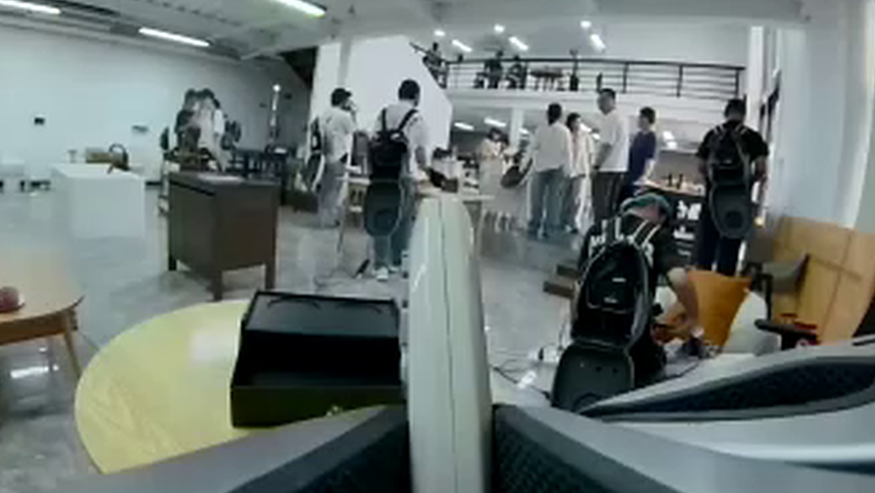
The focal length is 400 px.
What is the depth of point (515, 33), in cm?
483.5
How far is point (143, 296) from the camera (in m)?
2.26
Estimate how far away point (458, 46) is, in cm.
512.1
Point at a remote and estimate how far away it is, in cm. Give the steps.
Pixel: (445, 384)
Edge pixels: (405, 392), (491, 392)
Span in pixels = 491 - 405 = 86 px
Physical span ≈ 2.2 cm
Distance = focal length × physical span / span in pixels = 400 × 2.2 / 86 = 10.2 cm
